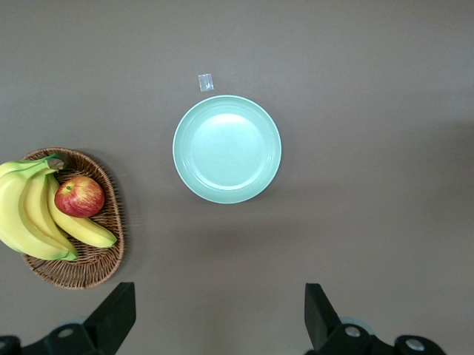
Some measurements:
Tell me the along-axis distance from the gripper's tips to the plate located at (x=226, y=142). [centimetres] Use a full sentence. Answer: Counting only the direction the gripper points, the plate located at (x=226, y=142) is ahead of the jaw tips by 38.6 cm.
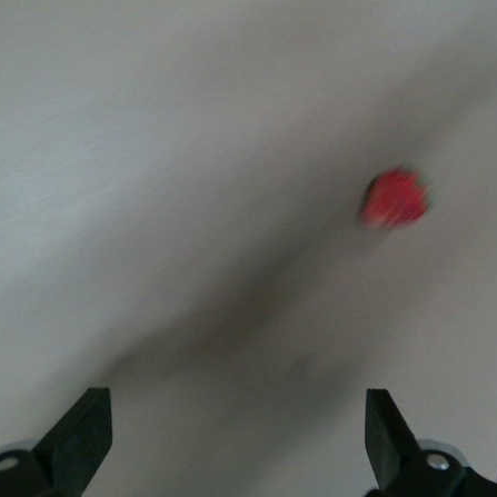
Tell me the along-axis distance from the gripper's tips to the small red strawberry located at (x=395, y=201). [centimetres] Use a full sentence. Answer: Counting only the direction the gripper points, the small red strawberry located at (x=395, y=201) is ahead of the jaw tips by 7.0 cm.
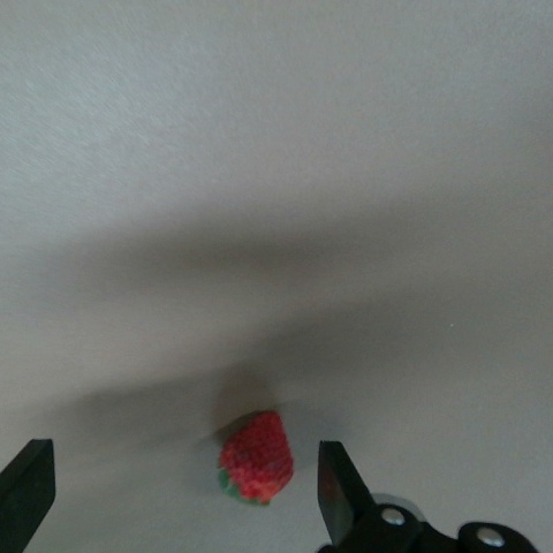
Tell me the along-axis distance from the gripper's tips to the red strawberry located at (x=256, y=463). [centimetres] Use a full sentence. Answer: Counting only the direction the gripper points, the red strawberry located at (x=256, y=463) is ahead of the jaw tips by 1.8 cm.
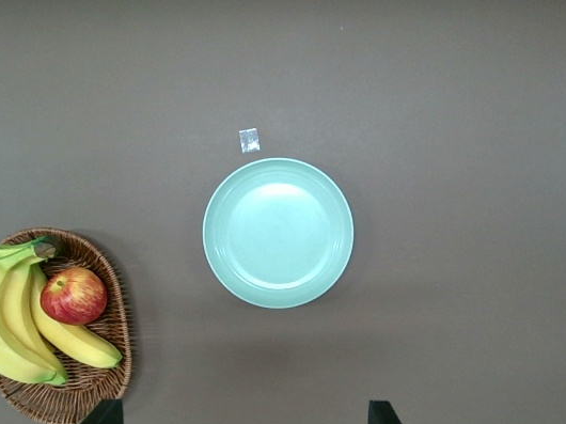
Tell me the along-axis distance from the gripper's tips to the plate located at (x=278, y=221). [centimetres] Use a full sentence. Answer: Counting only the direction the gripper points, the plate located at (x=278, y=221) is ahead of the jaw tips by 40.4 cm.
